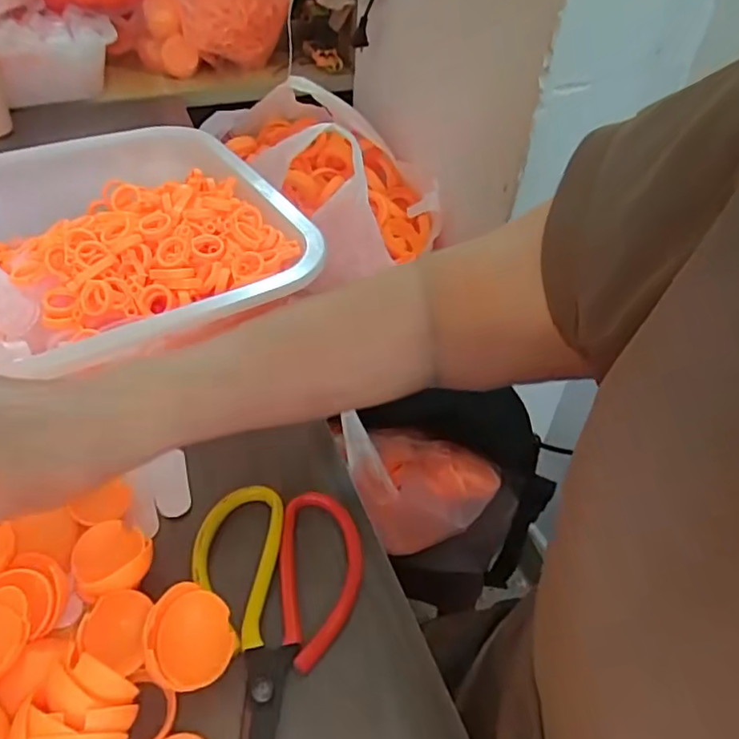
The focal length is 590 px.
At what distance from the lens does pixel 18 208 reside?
511mm

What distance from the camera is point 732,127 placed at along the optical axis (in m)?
0.20

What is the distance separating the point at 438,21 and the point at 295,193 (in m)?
0.32

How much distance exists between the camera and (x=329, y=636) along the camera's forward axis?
309 millimetres

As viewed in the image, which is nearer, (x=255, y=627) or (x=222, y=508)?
(x=255, y=627)

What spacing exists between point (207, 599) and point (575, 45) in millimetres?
517

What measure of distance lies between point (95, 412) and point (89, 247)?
19.7 centimetres

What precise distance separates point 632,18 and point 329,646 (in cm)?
54.8

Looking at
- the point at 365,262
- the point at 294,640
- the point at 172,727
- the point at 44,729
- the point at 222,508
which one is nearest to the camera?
the point at 44,729

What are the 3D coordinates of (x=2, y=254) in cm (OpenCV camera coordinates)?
(-31.5, -9.9, 47.6)

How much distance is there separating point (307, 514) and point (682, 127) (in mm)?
273

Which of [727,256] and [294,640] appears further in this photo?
[294,640]

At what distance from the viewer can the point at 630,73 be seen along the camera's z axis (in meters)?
0.55

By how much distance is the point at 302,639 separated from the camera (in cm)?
31.0

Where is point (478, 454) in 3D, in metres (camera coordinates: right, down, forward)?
(0.118, 0.092, 0.683)

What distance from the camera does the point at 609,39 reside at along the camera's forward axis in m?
0.51

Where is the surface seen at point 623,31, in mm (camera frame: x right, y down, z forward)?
(225, -301, 513)

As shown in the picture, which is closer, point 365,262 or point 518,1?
point 365,262

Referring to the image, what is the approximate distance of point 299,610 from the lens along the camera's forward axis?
321 millimetres

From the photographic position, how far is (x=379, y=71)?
82.3cm

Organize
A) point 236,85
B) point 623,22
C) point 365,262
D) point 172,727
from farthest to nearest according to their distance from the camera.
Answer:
point 236,85 > point 365,262 > point 623,22 > point 172,727

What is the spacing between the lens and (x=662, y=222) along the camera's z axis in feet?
0.70

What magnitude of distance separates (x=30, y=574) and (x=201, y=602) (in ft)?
0.28
